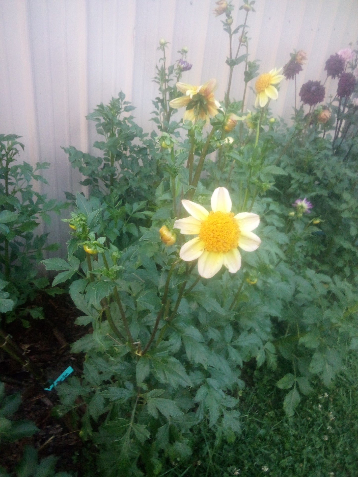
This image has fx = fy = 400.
how far away is the yellow flower center located at (220,232) from the camera in this shot
Report lengths in millimetres. Number only.
Answer: 546
For a two-finger grasp, how wide is the yellow dahlia bloom located at (217,235)? Report lengths in millimetres. Number only.
Answer: 127
Measure the width of the green leaf located at (162,407) from the image. Report lengths in millimetres. Number only.
Answer: 36
Could you tell me the width of the yellow flower center located at (220,232)? Report lengths in millimetres. Number only.
Answer: 55
the teal plastic plant marker located at (61,378) how wide
Report lengths in millimetres. Number only.
Answer: 15
Any idea how far the dahlia stem located at (232,67) is from the teal plastic plant marker located at (61,378)? Report lengths in millimetres. Number only.
Answer: 934
Say the depth of the dahlia stem located at (232,67). Report lengths in millimetres. Number only.
Answer: 1112
